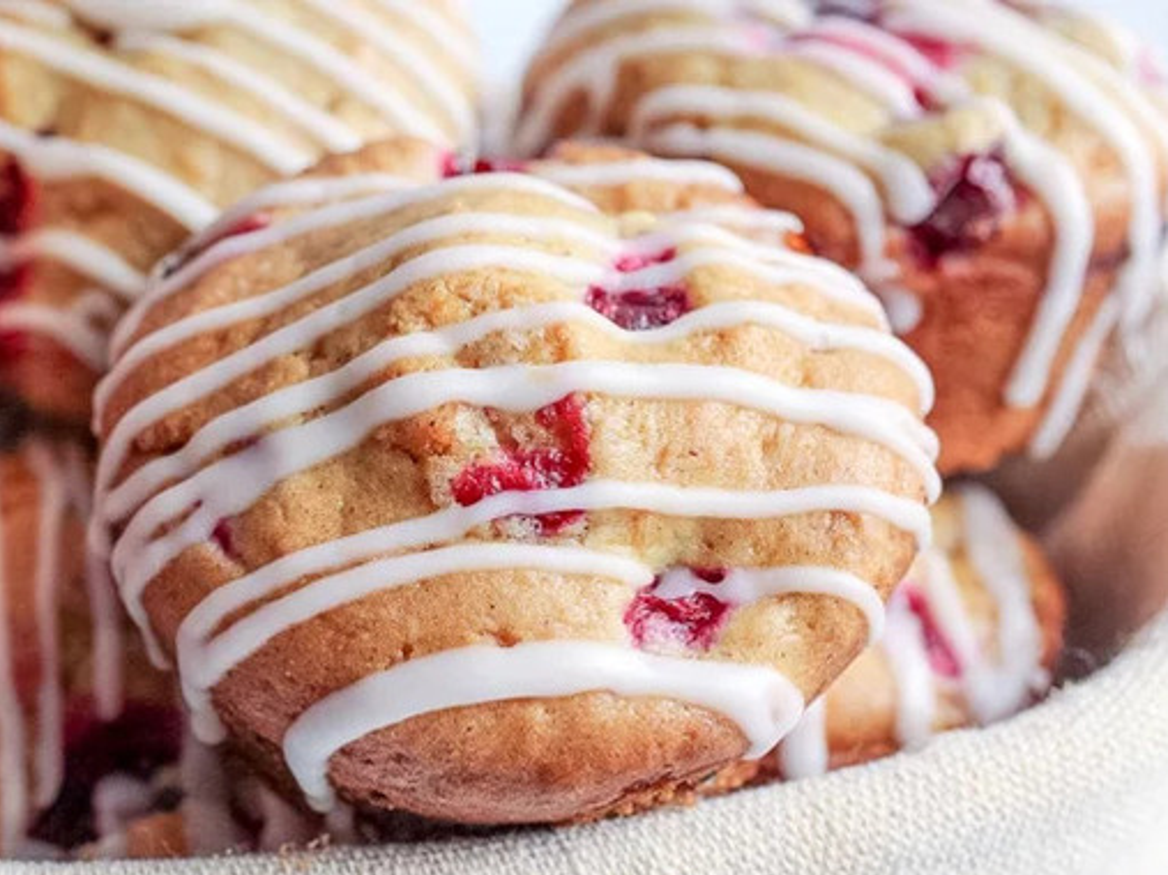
Question: Would the cranberry muffin at [510, 480] go between two walls 3.6 cm apart?
A: Yes B: No
Answer: B

